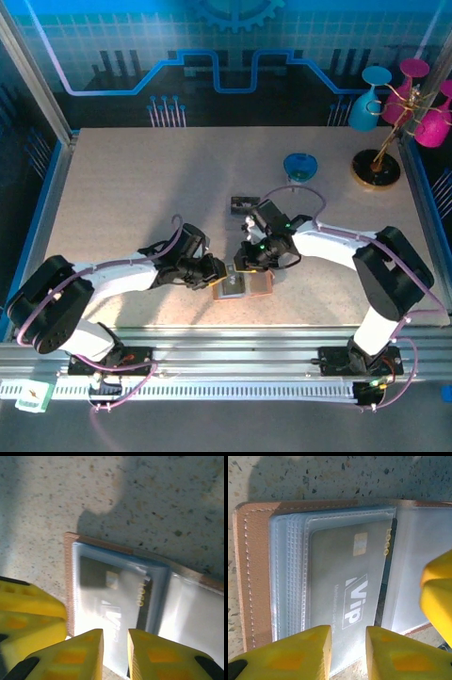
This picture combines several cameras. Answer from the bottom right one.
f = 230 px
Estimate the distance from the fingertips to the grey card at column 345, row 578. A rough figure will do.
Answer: 3 centimetres
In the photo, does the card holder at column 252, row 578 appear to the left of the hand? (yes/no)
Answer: yes
